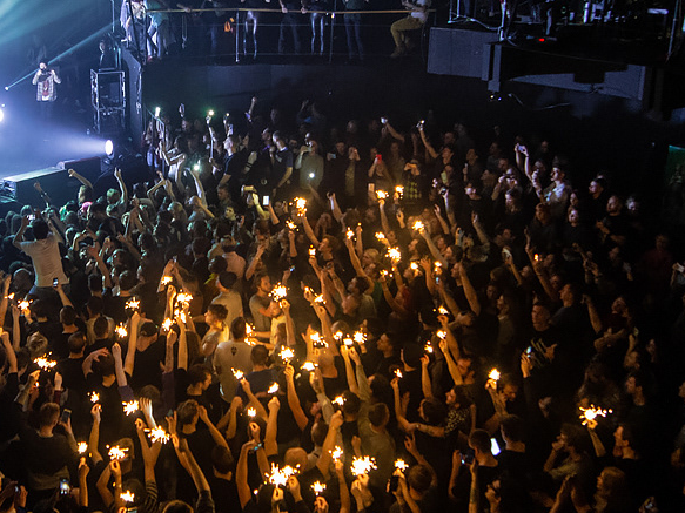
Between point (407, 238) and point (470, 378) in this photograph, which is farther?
point (407, 238)

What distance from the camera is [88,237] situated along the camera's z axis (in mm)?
7595

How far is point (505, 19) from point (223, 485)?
21.2ft

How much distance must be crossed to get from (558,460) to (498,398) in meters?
0.52

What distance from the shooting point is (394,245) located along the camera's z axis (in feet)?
27.8

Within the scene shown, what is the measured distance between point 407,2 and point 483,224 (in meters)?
6.28

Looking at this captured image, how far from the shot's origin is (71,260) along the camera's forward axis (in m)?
7.52

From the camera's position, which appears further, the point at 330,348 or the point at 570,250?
the point at 570,250

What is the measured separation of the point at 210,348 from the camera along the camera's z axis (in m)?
6.06

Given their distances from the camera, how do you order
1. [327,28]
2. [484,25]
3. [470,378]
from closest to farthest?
[470,378] < [484,25] < [327,28]

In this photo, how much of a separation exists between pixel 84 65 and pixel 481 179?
1046 cm

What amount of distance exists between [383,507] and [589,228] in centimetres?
420

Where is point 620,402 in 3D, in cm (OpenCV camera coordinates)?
(148, 80, 541)

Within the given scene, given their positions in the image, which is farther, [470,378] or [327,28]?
[327,28]

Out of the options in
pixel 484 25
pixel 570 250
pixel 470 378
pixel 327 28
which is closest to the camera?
pixel 470 378

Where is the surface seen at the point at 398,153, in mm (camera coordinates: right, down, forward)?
(587, -1150, 10878)

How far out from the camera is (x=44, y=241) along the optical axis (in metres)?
7.20

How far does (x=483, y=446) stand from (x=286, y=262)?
3.10 metres

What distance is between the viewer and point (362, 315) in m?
6.60

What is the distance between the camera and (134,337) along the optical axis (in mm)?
5900

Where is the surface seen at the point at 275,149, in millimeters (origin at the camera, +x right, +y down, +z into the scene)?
(-790, -1209, 10772)

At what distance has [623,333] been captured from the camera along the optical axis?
238 inches

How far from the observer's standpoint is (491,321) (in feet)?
21.5
